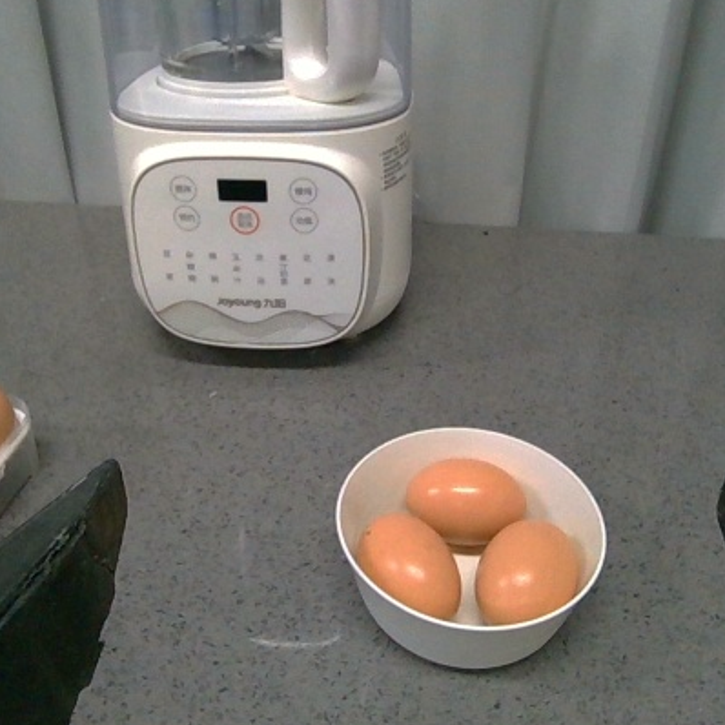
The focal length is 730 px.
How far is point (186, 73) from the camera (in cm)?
47.6
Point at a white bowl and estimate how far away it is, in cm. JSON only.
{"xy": [459, 643], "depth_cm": 29.1}
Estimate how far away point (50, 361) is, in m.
0.522
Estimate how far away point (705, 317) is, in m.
0.568
